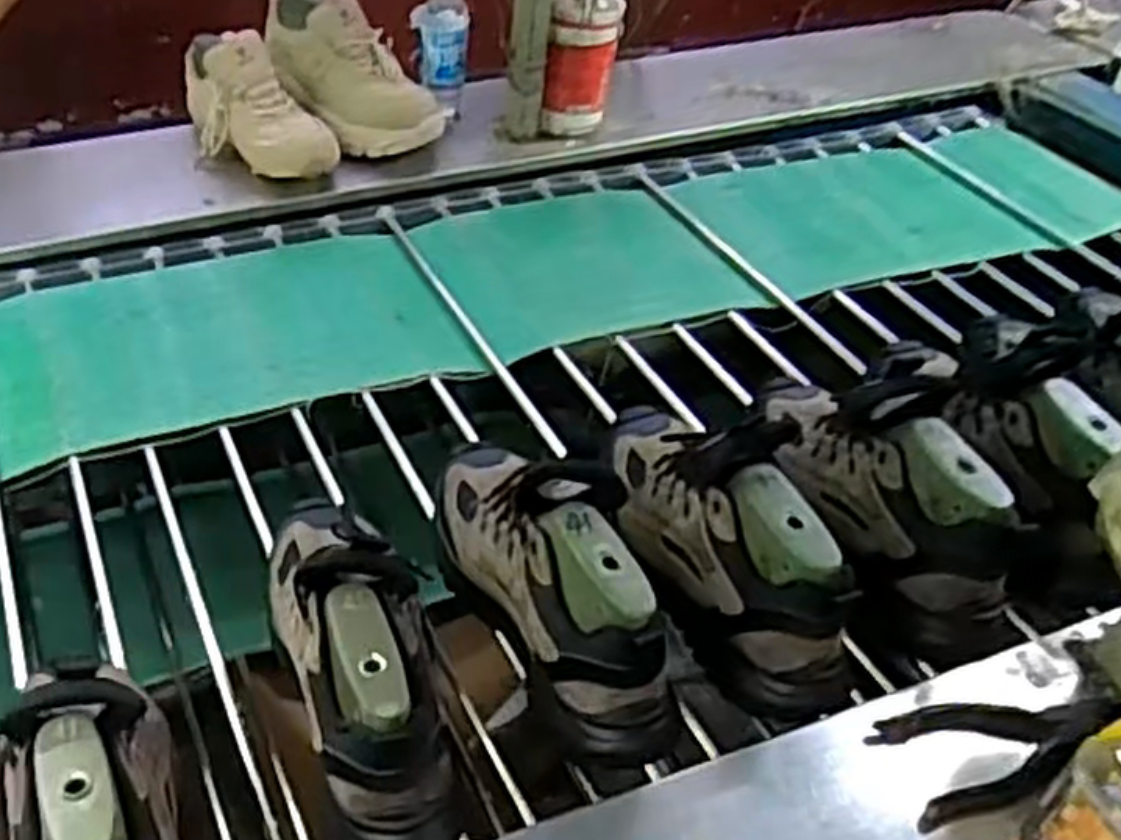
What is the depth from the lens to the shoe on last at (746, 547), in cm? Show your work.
Opposite edges: (663, 410), (787, 726)
Physical span parallel to the image plane ≈ 26.5 cm
Span in pixels = sqrt((787 - 663)^2 + (726 - 410)^2) = 339 px
Focal length ≈ 1100 px
Distance from the camera = focal length * physical span / span in pixels = 1100 * 26.5 / 339 = 86.0 cm
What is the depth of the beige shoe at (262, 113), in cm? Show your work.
Opposite edges: (198, 35), (308, 180)
Physical span parallel to the image plane ≈ 22.2 cm
Span in pixels = sqrt((308 - 198)^2 + (180 - 35)^2) = 182 px
Distance from the camera = focal length * physical span / span in pixels = 1100 * 22.2 / 182 = 134.2 cm
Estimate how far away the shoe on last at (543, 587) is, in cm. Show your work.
Opposite edges: (501, 447), (607, 768)
Physical span parallel to the image plane ≈ 25.1 cm
Span in pixels = sqrt((607 - 501)^2 + (768 - 447)^2) = 338 px
Distance from the camera = focal length * physical span / span in pixels = 1100 * 25.1 / 338 = 81.7 cm
